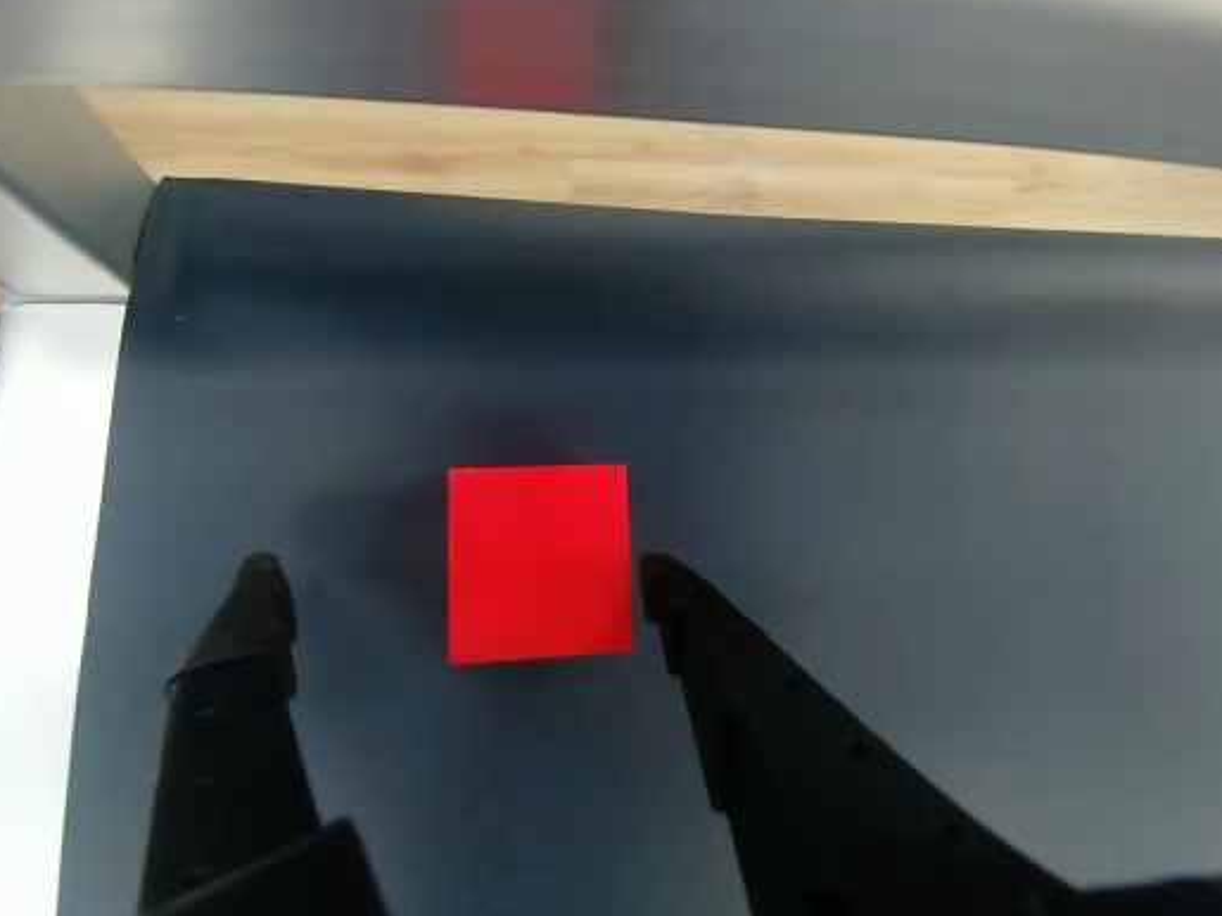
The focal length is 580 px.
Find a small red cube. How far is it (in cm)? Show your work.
Position in the image: (537, 532)
Edges: (537, 469), (541, 656)
Size in pixels = √((541 − 537)² + (656 − 469)²) = 187 px
Real size ≈ 2.9 cm
Distance from the camera = focal length × real size / size in pixels = 580 × 2.9 / 187 = 9.0 cm
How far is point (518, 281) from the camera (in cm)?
13.8
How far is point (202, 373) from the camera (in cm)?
12.3
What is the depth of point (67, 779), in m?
0.10
